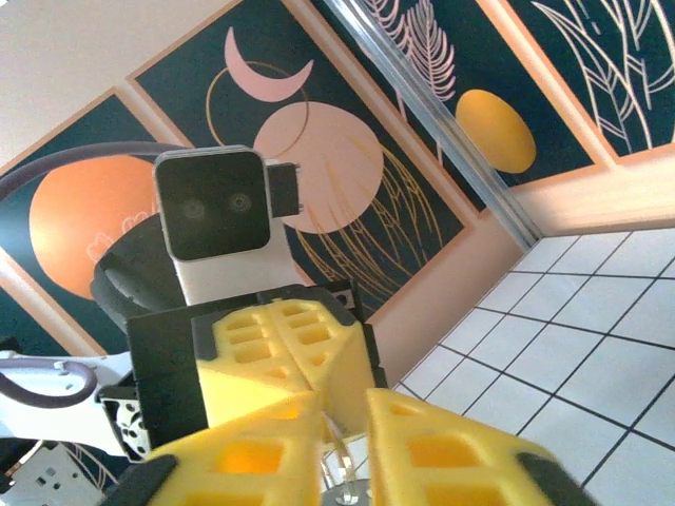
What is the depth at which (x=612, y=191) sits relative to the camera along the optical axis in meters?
0.637

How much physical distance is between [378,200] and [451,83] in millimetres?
250

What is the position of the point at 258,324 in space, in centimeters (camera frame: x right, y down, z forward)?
(-2.7, 2.3, 14.4)

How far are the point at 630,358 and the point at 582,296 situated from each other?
15.5cm

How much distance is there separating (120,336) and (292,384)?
73.0 centimetres

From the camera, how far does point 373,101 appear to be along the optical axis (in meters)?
0.820

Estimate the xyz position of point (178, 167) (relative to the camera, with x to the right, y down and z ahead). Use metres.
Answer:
(-0.060, -0.034, 0.156)

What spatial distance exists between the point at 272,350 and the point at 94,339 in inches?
28.59

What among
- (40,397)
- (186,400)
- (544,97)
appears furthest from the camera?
(544,97)

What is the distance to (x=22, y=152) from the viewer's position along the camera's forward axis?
2.270 ft

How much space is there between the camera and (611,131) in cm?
56.7

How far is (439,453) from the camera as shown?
7.2 cm

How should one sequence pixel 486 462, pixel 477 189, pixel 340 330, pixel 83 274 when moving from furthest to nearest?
1. pixel 477 189
2. pixel 83 274
3. pixel 340 330
4. pixel 486 462

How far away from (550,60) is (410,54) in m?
0.290

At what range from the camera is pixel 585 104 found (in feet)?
1.866

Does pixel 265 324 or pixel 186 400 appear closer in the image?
pixel 265 324

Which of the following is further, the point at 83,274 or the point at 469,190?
the point at 469,190

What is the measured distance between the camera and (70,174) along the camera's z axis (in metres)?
0.708

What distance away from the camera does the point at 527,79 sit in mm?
616

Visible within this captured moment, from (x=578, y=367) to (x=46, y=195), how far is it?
0.839m

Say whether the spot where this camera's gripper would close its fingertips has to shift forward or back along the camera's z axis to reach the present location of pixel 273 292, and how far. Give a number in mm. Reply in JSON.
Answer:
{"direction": "forward", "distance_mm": 76}

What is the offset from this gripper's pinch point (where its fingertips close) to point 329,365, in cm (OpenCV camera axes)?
(-0.4, -0.6, 1.7)

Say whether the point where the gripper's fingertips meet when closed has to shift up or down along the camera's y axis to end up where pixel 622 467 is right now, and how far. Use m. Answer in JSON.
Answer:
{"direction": "down", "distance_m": 0.149}

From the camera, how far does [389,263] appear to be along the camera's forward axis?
824 mm

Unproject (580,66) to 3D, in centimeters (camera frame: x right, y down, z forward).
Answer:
(31.7, -24.8, 53.6)

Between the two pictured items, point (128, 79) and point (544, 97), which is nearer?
point (544, 97)

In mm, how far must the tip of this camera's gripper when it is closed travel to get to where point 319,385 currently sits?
11
